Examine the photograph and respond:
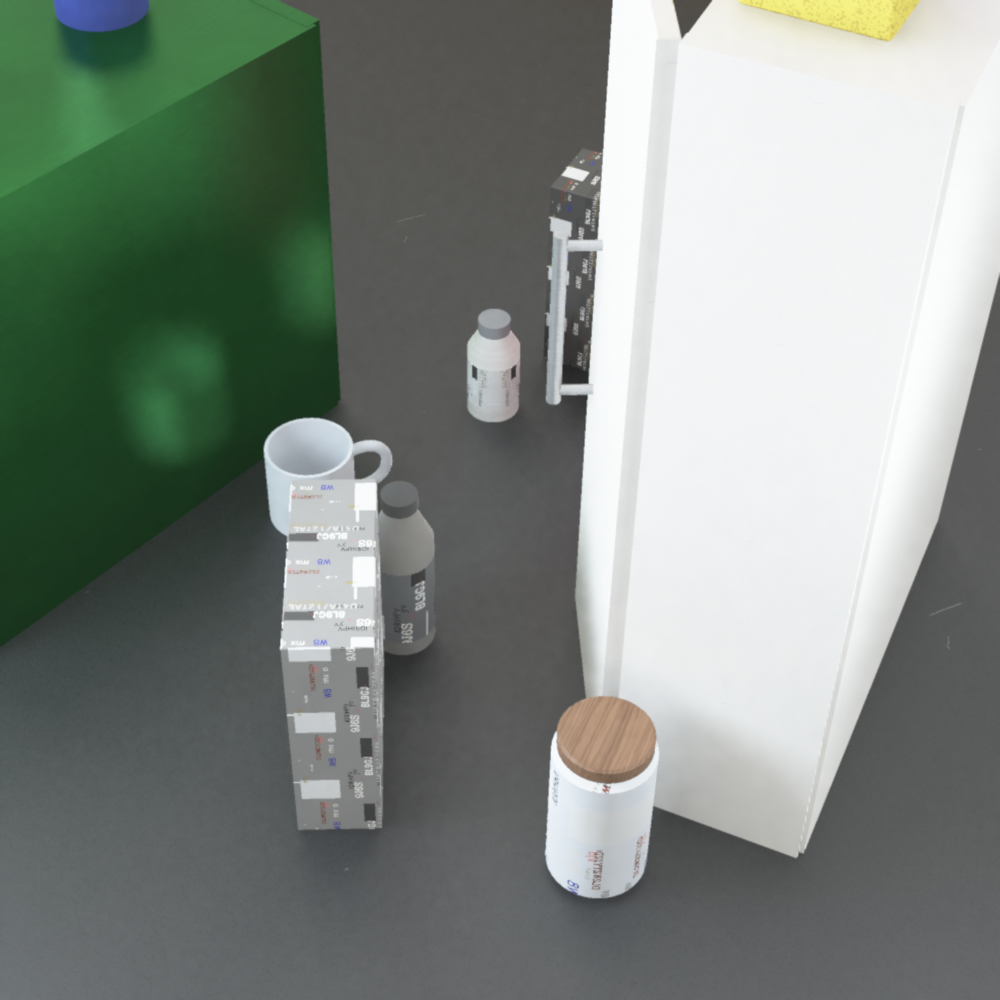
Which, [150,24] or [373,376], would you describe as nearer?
[150,24]

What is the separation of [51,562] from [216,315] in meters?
0.250

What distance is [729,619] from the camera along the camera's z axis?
4.239 feet

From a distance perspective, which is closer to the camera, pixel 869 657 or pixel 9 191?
pixel 9 191

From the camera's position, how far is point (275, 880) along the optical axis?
1408mm

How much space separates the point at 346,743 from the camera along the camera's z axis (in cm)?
137.1

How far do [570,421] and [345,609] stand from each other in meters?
0.521

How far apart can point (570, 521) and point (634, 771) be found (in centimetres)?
42.5

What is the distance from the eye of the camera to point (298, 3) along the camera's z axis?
2356 mm

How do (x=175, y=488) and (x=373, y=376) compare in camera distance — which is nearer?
(x=175, y=488)

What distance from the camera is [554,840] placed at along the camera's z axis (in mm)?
1378

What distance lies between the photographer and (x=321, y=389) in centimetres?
176.8

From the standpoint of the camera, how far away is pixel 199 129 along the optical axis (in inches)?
57.83

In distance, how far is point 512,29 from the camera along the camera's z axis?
231.8 centimetres

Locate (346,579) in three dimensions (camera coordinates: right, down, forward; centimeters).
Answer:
(-11.0, 5.7, 134.5)

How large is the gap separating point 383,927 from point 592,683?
0.830ft

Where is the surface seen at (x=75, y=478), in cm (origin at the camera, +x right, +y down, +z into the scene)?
(-35.1, -1.8, 154.7)
